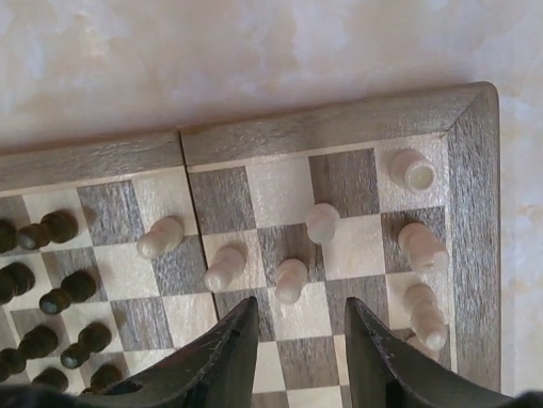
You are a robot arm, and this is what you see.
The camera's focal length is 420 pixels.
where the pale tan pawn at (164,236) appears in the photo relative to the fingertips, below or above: above
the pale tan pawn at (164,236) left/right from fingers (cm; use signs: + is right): -6.4
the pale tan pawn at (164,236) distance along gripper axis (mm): 47
